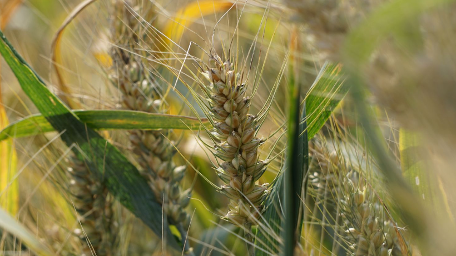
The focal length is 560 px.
Input: Determine the physical width of the tan colored husk at (234, 142). I need it in metres. Leave out the unit.
Output: 0.022
Input: camera to the tan colored husk at (234, 142) distance pls
I need it in metres. Leave out the unit.
Output: 0.261
Input: The length of the tan colored husk at (234, 142) is what? I need it in metres. Leave out the unit.
Output: 0.083
